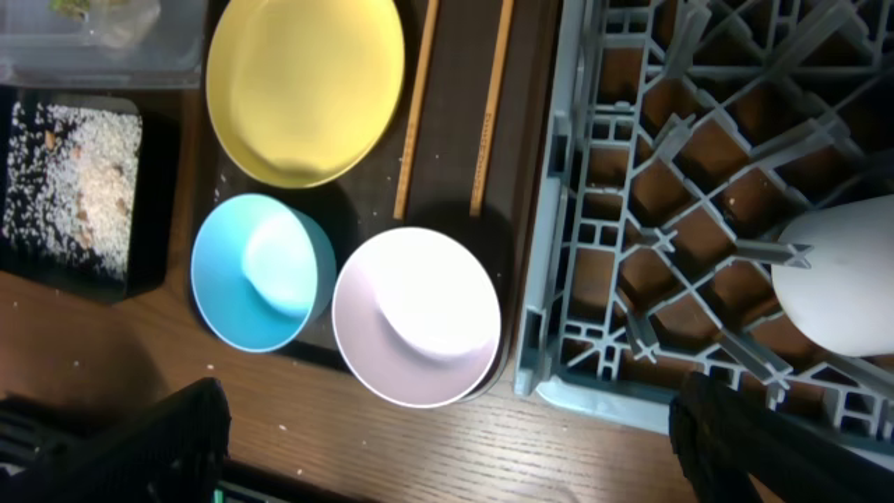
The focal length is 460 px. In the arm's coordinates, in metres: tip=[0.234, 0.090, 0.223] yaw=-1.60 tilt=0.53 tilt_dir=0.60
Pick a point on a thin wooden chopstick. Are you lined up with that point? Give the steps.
Thin wooden chopstick: at (416, 95)
Spot straight below the gripper: (535, 319)
Offset right in the image ≈ -0.100 m
Offset up in the image ≈ 0.148 m
Image right, in the arm's axes = (cos(yaw), sin(yaw)) = (cos(-1.60), sin(-1.60)) = (-0.029, -1.000)
Image up, in the arm's axes = (-sin(yaw), cos(yaw)) = (1.000, -0.029)
Move = offset right · image right + offset up · image up = -0.100 · (-0.029, -1.000) + 0.148 · (1.000, -0.029) = (0.151, 0.096) m
New position = tip + move = (0.234, 0.090) + (0.151, 0.096) = (0.385, 0.186) m
Length of the move = √(0.151² + 0.096²) = 0.179 m
Lined up (within 0.02 m)? 0.179 ≥ 0.02, so no
